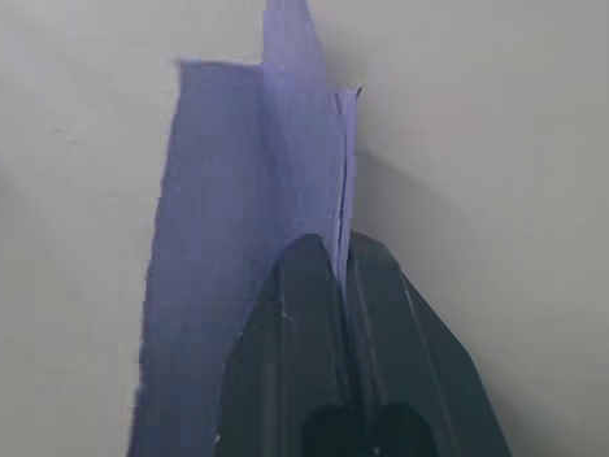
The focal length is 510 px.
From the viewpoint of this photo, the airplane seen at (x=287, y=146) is 11.6 centimetres away.
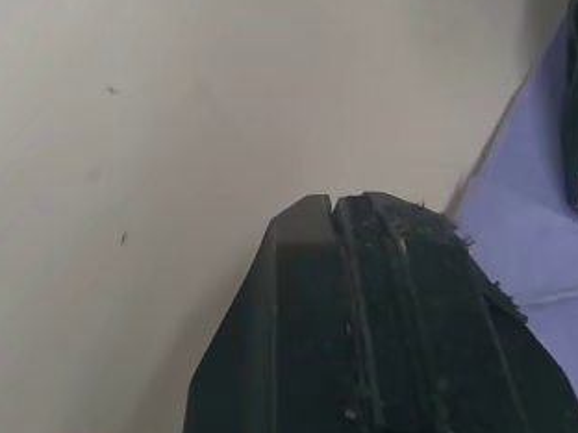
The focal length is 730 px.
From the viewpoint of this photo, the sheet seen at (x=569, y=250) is 12.6 centimetres away.
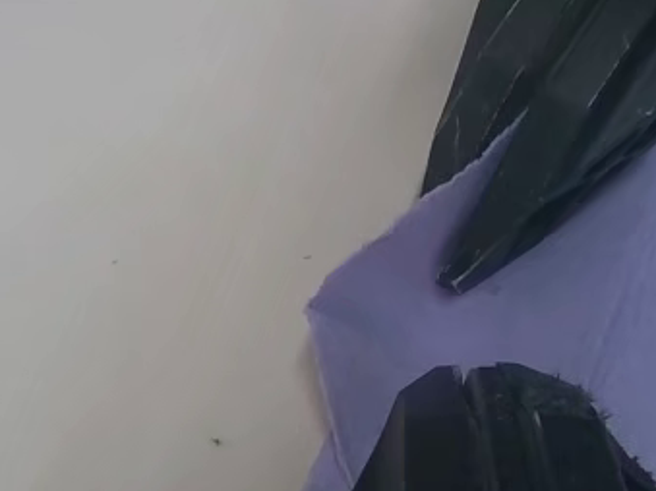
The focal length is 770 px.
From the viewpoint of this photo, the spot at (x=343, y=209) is 13.0 centimetres away.
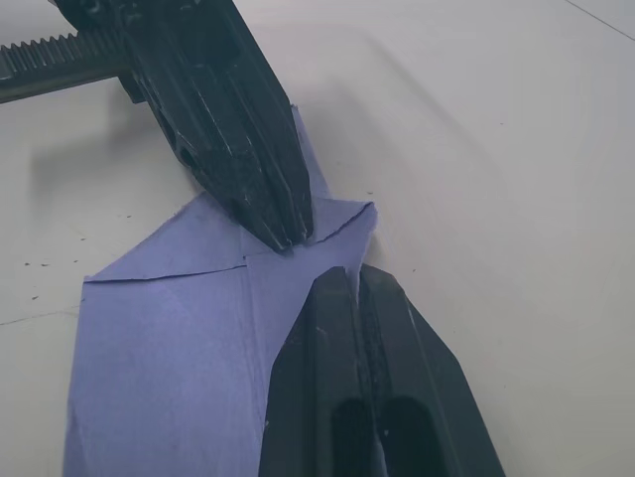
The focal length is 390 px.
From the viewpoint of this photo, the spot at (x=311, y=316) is 7.6 centimetres away.
